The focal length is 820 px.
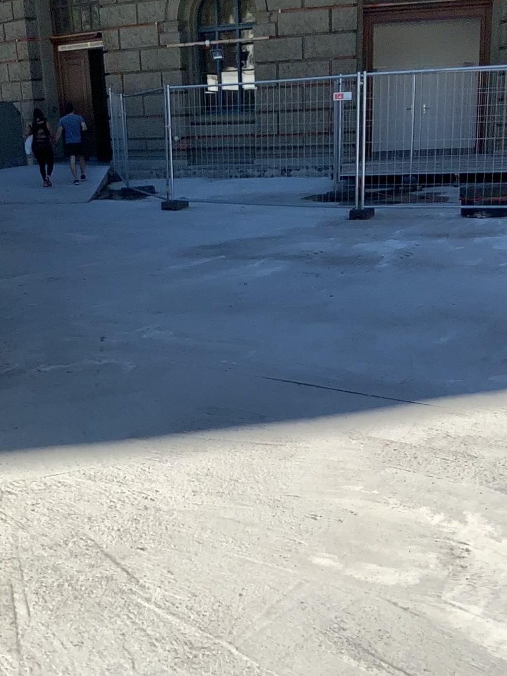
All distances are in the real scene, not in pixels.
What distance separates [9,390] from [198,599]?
2.28m

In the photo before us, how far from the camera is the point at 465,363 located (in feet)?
15.3

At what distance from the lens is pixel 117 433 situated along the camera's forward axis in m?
3.80

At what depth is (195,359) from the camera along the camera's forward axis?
4.84 meters

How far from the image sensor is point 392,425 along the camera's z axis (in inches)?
152

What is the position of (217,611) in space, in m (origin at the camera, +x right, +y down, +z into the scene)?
(-0.11, 0.81, 2.44)

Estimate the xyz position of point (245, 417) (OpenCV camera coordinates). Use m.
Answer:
(-0.04, 0.39, 3.98)

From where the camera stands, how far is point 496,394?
4233 millimetres

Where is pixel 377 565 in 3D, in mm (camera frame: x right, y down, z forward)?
(398, 735, 2687)

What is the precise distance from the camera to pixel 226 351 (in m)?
4.96

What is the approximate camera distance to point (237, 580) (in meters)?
2.60

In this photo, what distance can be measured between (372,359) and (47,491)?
2212 millimetres

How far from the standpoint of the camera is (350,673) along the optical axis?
2.17 metres

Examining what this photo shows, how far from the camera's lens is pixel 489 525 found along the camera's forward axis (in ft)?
9.56
